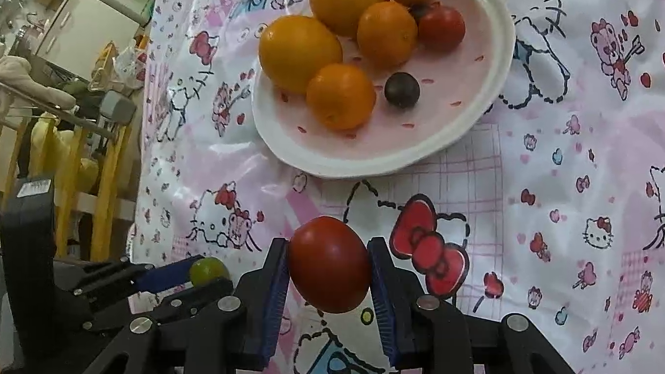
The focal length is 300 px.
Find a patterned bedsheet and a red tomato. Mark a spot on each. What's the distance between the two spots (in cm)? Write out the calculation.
Patterned bedsheet: at (584, 201), depth ≈ 11.5 cm
Red tomato: at (328, 261), depth ≈ 10.4 cm
Offset across the image ≈ 13.4 cm
Depth offset = 11.5 - 10.4 = 1.1 cm
Total distance = √(offset across the image² + depth offset²) = √(13.4² + 1.1²) = 13.4 cm
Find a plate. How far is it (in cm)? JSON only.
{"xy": [461, 82], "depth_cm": 17.1}
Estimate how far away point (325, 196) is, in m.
0.201
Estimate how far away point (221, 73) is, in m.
0.282
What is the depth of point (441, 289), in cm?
14.0
